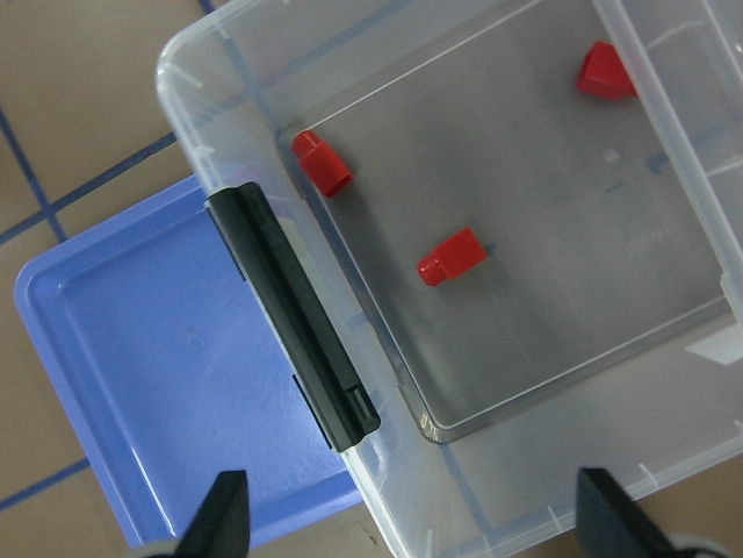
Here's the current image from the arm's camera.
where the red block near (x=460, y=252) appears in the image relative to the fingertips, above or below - above
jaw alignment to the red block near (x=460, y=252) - 6.1 cm right / 5.0 cm up
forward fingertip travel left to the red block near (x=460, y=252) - 30.4 cm
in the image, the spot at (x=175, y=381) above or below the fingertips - above
